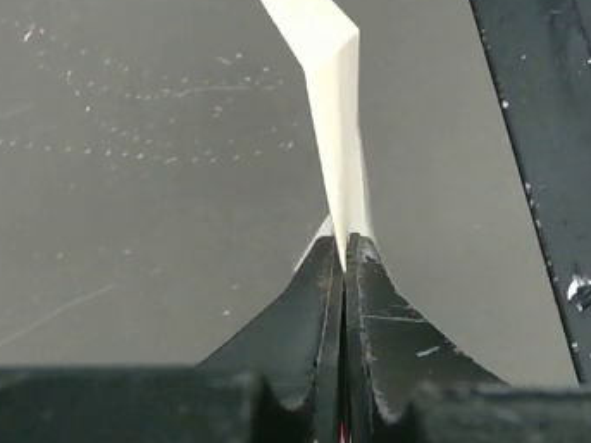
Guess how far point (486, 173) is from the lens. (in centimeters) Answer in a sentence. The camera is separated from point (486, 173) by 40.0 cm.
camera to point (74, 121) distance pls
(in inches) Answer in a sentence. In camera coordinates, point (74, 121) has a depth of 18.6 in.
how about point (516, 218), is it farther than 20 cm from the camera yes
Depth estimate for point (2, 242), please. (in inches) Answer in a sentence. Looking through the camera, point (2, 242) is about 18.3 in away.
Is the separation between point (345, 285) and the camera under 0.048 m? no
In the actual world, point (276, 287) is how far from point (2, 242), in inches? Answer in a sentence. The distance of point (276, 287) from point (2, 242) is about 7.6 in.
